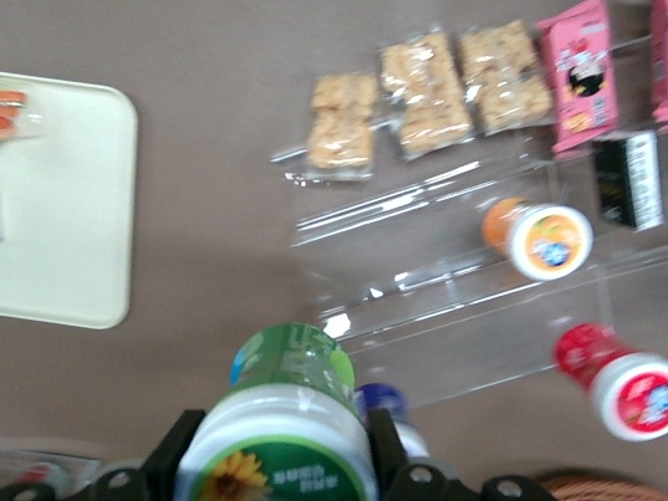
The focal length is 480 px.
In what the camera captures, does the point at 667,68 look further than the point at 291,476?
Yes

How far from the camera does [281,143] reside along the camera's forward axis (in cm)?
51.0

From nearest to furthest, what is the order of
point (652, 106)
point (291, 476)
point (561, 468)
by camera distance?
1. point (291, 476)
2. point (652, 106)
3. point (561, 468)

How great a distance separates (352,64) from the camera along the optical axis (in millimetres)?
495

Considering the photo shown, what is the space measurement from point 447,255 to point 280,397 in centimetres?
43.0

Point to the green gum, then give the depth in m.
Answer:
(279, 454), 0.116 m

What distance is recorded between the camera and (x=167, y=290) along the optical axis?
0.54m

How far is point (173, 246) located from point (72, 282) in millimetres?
126

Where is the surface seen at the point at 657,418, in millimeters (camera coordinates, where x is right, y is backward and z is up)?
(213, -318, -111)

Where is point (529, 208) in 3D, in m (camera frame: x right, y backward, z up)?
(0.149, -0.372, 0.032)

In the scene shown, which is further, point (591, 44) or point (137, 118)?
point (137, 118)

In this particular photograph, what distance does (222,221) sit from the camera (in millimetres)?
526

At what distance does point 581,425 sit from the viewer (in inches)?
22.41

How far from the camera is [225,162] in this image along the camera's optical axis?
0.51m

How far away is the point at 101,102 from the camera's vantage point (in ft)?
1.64

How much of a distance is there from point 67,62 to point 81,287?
0.800 ft

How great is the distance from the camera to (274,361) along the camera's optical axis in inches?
6.16

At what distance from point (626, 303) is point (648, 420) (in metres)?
0.26
